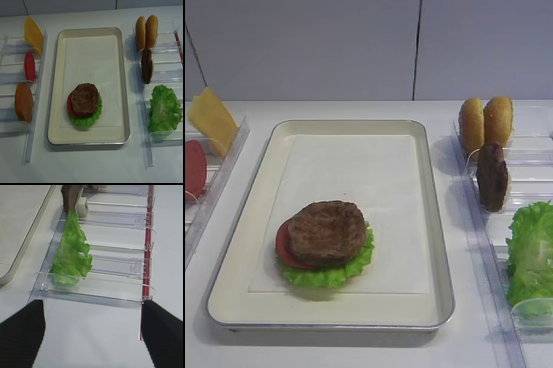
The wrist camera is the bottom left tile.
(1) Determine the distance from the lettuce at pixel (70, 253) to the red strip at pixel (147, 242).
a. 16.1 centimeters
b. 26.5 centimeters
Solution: a.
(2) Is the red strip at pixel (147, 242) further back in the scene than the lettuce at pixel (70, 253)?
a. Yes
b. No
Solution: a.
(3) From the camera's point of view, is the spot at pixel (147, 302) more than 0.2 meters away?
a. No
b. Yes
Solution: a.
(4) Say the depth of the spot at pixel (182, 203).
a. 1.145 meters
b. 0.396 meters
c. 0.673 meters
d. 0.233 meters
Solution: b.
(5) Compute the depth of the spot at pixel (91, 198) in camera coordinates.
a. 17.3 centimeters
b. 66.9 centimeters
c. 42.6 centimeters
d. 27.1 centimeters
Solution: c.
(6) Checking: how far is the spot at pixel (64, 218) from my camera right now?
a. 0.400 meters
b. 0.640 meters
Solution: a.
